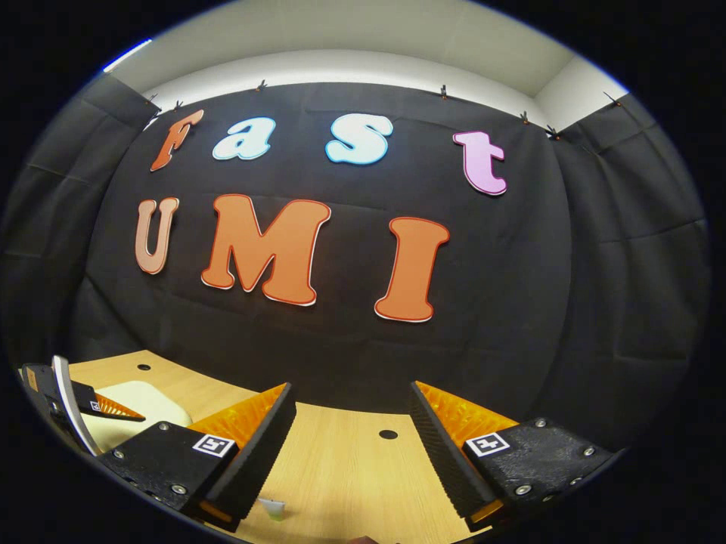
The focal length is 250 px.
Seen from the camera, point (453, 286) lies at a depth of 0.617 metres.
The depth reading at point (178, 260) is 0.600 metres.
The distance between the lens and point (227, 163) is 0.613 metres.
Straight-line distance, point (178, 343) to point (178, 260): 0.326 metres.
